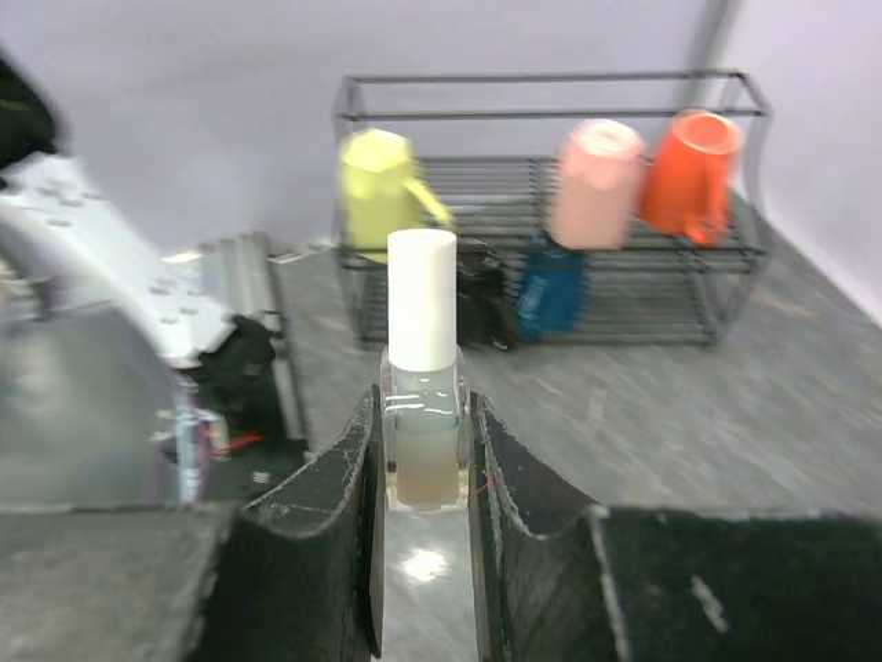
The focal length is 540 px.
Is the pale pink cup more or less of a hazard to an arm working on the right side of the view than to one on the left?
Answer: more
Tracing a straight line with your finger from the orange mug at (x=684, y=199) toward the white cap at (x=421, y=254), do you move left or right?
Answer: left
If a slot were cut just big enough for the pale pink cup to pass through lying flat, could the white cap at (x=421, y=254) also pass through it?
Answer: yes
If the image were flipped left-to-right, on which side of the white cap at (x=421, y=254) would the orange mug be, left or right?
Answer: left
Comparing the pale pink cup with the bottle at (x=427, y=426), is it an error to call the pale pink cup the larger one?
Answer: no
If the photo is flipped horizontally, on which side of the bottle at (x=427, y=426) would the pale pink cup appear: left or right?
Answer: left
